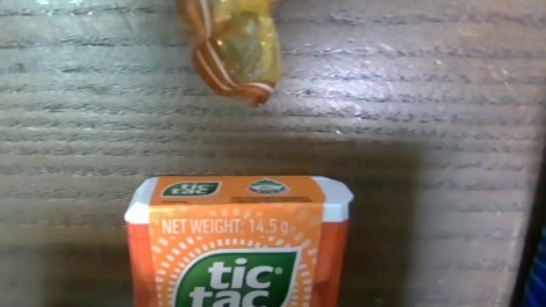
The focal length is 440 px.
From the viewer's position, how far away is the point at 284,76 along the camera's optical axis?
0.081m

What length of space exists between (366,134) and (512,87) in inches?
1.08

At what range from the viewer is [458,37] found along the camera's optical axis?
83 mm

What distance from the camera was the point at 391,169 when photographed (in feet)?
0.291

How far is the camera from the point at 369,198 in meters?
0.090

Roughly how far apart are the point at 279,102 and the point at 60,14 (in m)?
0.041

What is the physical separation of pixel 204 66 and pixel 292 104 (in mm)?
18

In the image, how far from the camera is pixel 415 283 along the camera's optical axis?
97 millimetres

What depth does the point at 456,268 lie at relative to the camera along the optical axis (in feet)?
0.318

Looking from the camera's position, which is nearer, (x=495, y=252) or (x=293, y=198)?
(x=293, y=198)

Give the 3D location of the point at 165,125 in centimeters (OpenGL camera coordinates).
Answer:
(-2.0, 0.5, -8.0)

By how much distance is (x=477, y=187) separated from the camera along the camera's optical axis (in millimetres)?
92

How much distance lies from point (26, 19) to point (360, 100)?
2.40 inches

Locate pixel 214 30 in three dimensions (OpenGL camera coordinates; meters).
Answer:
(-0.010, 0.020, -0.071)

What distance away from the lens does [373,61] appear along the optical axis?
0.271 ft

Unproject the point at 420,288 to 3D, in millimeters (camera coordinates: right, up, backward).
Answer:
(31, -29, -97)

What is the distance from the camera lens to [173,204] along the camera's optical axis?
0.071 metres

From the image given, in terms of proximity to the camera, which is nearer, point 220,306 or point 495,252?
point 220,306

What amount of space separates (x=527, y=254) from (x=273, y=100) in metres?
0.064

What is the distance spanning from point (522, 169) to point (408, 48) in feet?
0.112
